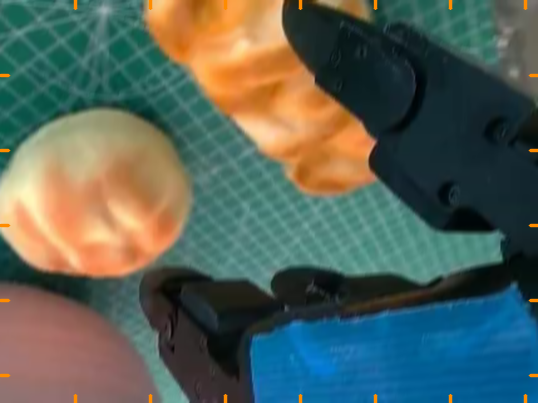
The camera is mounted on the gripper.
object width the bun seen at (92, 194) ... 3 in
